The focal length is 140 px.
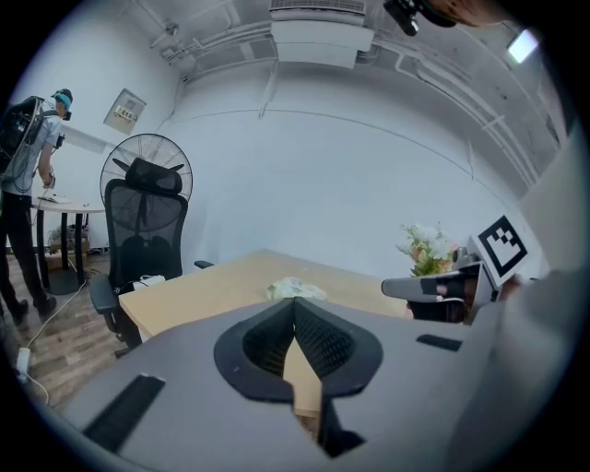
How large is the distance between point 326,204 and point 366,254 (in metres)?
0.534

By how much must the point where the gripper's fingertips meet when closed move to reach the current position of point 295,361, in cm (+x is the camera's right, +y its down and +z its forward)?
(-0.5, 17.7, 8.6)

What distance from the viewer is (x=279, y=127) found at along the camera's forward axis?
1.165 metres

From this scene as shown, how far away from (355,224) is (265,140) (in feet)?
3.698

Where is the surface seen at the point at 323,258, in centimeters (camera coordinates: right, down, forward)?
(24.0, 20.8, 110.3)

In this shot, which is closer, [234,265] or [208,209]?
[234,265]

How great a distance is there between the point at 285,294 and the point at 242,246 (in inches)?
36.64

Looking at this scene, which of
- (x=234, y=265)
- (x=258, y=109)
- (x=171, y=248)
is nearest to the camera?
(x=234, y=265)

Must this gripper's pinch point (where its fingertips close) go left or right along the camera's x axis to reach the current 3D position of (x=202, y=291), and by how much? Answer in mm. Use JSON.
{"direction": "left", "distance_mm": 252}

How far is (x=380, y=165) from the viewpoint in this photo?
105.3 cm

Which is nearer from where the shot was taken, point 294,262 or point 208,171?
point 294,262

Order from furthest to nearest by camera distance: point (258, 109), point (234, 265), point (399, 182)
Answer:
point (258, 109), point (399, 182), point (234, 265)

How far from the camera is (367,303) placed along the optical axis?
505 millimetres

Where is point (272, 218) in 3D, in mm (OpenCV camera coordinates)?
(-178, -119, 1157)

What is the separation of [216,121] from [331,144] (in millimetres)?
1378

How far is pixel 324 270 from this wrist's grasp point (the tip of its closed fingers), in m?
0.842

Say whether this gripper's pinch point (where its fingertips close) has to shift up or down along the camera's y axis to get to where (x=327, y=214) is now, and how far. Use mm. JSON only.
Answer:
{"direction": "up", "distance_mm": 206}

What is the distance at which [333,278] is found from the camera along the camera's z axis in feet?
2.496

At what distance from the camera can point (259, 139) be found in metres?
1.186

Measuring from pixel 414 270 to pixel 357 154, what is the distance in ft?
3.599

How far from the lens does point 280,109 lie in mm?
1169

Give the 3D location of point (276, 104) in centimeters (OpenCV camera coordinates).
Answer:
(-18.8, -138.8, 117.7)

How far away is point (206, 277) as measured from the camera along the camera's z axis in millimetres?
399

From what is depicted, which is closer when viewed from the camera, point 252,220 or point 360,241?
point 360,241

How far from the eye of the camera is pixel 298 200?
1.133m

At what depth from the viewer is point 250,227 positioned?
46.49 inches

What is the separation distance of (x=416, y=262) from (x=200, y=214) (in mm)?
1629
